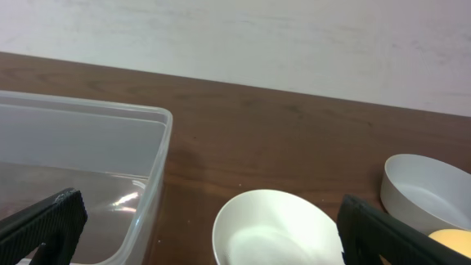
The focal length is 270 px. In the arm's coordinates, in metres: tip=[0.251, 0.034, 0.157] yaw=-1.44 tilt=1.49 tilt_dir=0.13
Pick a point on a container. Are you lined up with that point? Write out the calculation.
Container: pixel (35, 145)
Spot straight below the gripper: below the image
Gap right in the image: about -0.207 m
Gap up in the image: about 0.194 m
Image right, in the arm's axes = (cos(yaw), sin(yaw)) = (cos(-1.44), sin(-1.44)) = (0.130, -0.991)
Image up, in the arm's axes = (-sin(yaw), cos(yaw)) = (0.991, 0.130)
Move = gap right * image right + gap up * image up = -0.207 * (0.130, -0.991) + 0.194 * (0.991, 0.130) = (0.165, 0.230) m
New position = tip + move = (0.251, 0.034) + (0.165, 0.230) = (0.416, 0.264) m
Length of the move = sqrt(0.165^2 + 0.230^2) = 0.283 m
Lined up (within 0.02 m)? 0.283 >= 0.02, so no
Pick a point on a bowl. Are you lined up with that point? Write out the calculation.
Bowl: pixel (271, 229)
Spot straight below the gripper: below the image
Gap right in the image: about 0.072 m
Gap up in the image: about 0.122 m
Image right, in the arm's axes = (cos(yaw), sin(yaw)) = (cos(-1.44), sin(-1.44)) = (0.130, -0.991)
Image up, in the arm's axes = (-sin(yaw), cos(yaw)) = (0.991, 0.130)
Move = gap right * image right + gap up * image up = 0.072 * (0.130, -0.991) + 0.122 * (0.991, 0.130) = (0.130, -0.055) m
New position = tip + move = (0.251, 0.034) + (0.130, -0.055) = (0.381, -0.021) m
Length of the move = sqrt(0.130^2 + (-0.055)^2) = 0.141 m
Lined up (within 0.02 m)? 0.141 >= 0.02, so no
